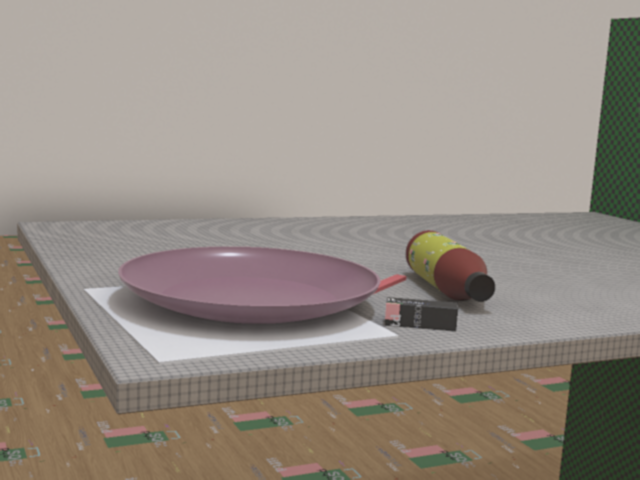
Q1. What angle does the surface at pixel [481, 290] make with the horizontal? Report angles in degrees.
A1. 90 degrees

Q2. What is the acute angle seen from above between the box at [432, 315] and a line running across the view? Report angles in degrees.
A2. 6 degrees

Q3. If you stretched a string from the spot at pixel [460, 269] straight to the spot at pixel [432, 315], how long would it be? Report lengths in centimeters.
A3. 10.8 centimeters

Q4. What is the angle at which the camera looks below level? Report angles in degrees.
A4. 11 degrees

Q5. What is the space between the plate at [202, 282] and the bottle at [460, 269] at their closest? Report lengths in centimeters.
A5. 7.8 centimeters

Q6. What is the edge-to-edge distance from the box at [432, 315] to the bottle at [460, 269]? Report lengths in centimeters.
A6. 4.8 centimeters

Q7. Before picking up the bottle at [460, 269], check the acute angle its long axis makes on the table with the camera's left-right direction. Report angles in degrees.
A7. 79 degrees

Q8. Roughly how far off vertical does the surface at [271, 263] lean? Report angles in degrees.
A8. 59 degrees

